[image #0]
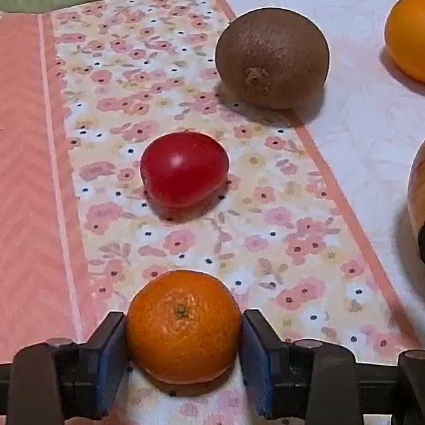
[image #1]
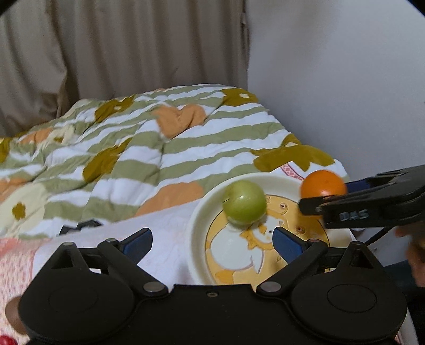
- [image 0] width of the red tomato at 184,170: 3.5 cm
